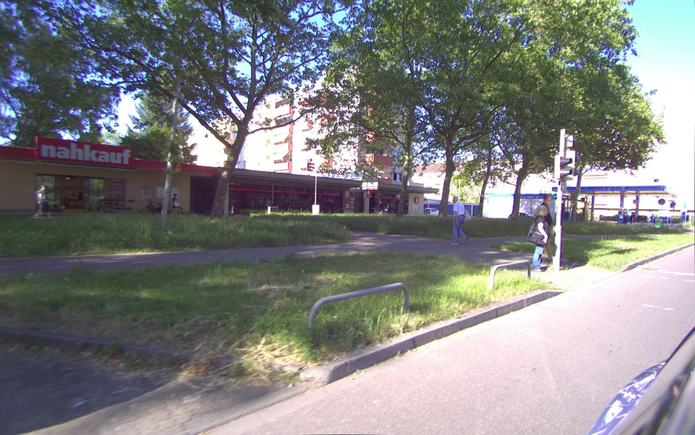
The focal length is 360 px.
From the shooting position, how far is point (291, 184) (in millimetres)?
35790

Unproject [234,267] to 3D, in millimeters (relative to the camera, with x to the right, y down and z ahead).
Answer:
(-2065, 994, 6853)

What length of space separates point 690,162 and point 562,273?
272ft

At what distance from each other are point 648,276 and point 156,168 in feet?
89.2

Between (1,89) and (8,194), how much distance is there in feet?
76.2

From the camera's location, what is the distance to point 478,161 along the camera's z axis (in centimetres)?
4167

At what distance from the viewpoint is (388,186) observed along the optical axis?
140ft

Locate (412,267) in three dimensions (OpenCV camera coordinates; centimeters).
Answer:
(146, 110, 758)

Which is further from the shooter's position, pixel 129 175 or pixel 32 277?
pixel 129 175

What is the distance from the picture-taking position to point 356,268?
23.7ft

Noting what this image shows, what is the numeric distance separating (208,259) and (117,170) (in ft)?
76.2

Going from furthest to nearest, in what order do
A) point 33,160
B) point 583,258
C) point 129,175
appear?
point 129,175 → point 33,160 → point 583,258

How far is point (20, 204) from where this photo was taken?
73.5 feet

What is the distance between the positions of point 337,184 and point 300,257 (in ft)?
97.1

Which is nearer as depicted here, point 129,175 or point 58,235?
point 58,235

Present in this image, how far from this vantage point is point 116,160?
23806 mm

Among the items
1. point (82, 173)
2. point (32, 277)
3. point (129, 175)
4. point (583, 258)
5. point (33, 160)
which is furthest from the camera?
point (129, 175)

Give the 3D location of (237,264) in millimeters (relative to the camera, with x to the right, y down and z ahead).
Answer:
(-2080, 966, 7067)

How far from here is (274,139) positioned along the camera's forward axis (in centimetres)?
5667

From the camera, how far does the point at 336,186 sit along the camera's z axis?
1564 inches

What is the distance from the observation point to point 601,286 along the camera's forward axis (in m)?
7.67

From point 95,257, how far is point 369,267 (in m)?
5.71

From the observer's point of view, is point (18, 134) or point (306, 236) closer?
point (306, 236)
